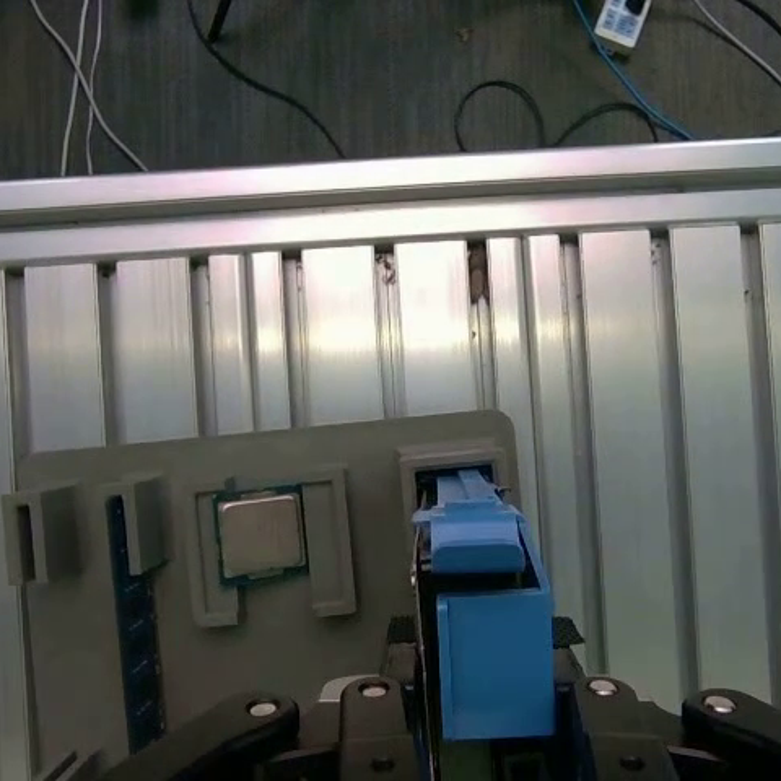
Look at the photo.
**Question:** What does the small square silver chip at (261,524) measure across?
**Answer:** In reality, the small square silver chip at (261,524) is 3.1 centimetres wide.

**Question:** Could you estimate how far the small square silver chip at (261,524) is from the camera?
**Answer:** The small square silver chip at (261,524) appears at a camera distance of 25.7 centimetres.

